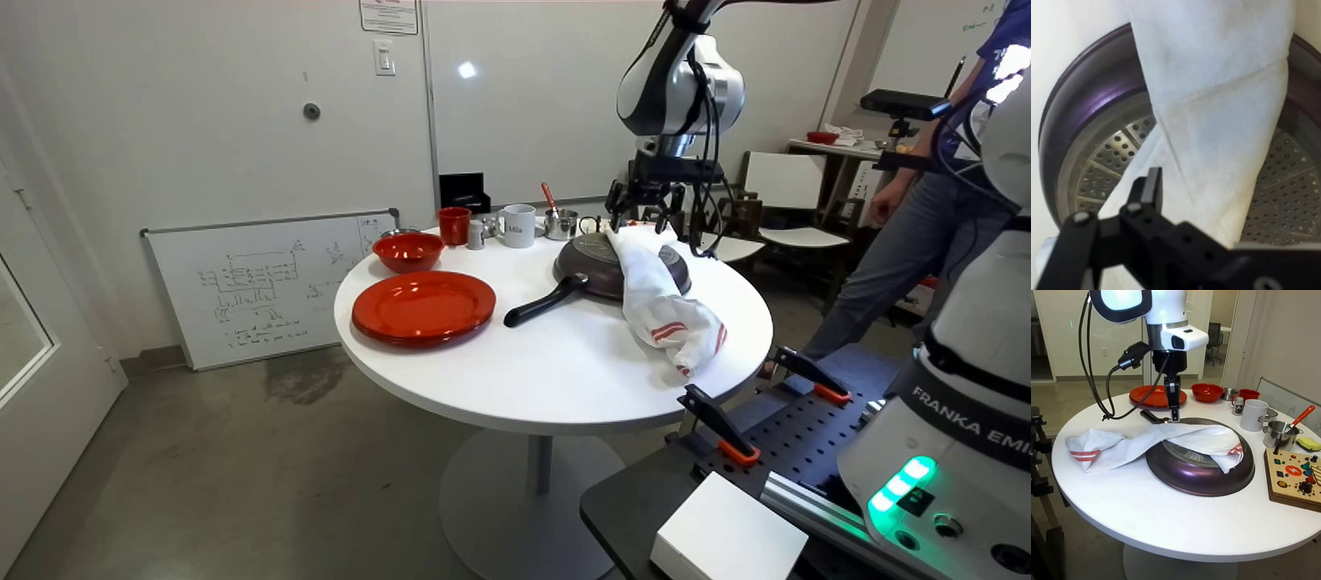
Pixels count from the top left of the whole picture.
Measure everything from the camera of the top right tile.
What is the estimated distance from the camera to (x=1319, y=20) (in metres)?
0.245

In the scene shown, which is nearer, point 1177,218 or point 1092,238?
point 1092,238

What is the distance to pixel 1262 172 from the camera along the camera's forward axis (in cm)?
22.7

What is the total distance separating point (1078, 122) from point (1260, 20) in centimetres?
14.8

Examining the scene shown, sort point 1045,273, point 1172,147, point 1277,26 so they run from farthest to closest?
1. point 1172,147
2. point 1277,26
3. point 1045,273

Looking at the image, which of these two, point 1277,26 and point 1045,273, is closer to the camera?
point 1045,273

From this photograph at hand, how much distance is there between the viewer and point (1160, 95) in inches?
7.54

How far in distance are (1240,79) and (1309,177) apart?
0.332 ft

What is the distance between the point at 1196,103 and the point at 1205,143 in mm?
30

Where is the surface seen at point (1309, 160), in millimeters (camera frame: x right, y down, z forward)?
(101, 11, 220)

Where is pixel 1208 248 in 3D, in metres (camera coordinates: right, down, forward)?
(0.010, 0.031, 0.087)

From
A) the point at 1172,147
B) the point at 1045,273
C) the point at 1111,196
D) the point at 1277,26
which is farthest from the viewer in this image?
the point at 1111,196

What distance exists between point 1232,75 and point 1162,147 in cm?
6.7

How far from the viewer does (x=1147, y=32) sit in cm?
18.9

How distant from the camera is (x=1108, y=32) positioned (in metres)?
0.253

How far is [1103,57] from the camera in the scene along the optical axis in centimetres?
23.8

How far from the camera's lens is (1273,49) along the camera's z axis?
18.1 cm

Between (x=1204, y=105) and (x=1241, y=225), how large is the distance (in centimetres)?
9.9

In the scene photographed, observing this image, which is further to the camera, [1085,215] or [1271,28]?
[1271,28]

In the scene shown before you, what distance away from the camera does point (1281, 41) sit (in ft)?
0.591

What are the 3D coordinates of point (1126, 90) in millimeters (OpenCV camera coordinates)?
(-35, -39, 214)

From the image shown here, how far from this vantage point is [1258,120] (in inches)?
7.60

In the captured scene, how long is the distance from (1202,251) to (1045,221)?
315 millimetres
